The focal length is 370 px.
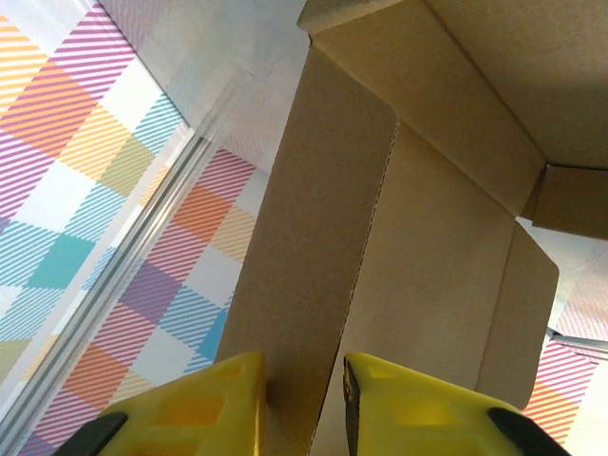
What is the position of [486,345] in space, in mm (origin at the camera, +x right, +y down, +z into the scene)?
(118, 73, 234)

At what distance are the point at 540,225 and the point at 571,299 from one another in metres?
0.274

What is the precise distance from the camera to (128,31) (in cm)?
41.5

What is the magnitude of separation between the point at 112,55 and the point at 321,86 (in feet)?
1.487

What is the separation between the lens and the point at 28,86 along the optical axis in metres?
0.375

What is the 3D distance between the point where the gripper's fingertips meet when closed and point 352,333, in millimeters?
65

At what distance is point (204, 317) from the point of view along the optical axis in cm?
67.6

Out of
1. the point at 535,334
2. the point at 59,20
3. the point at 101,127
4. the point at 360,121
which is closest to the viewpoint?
the point at 360,121

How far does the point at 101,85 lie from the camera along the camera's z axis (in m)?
0.454

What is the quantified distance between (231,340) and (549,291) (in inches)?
8.88

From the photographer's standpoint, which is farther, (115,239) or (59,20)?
(115,239)

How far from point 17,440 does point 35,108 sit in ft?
1.900

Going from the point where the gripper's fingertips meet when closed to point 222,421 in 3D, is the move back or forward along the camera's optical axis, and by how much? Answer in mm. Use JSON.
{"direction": "back", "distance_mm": 32}

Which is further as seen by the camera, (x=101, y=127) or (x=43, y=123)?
(x=101, y=127)

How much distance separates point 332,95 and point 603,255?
0.320m

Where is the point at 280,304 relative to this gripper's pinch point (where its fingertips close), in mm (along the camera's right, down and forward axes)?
(-6, -16, 2)

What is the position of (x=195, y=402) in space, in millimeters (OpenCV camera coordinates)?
(-20, 33, 71)

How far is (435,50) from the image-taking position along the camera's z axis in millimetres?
141

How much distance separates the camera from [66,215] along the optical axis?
519 millimetres

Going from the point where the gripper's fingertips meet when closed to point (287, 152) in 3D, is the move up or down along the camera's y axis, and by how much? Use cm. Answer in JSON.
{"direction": "up", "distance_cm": 5.5}

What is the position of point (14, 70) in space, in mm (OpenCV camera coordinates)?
(-273, -152, 355)

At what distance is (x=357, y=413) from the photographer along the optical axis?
70mm

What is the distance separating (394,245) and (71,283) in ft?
2.017

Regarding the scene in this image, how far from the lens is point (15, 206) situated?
0.436 m

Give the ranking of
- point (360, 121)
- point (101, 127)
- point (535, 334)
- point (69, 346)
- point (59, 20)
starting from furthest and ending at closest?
point (69, 346) → point (101, 127) → point (59, 20) → point (535, 334) → point (360, 121)

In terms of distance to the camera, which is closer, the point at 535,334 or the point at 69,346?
the point at 535,334

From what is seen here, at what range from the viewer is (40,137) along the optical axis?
0.417 m
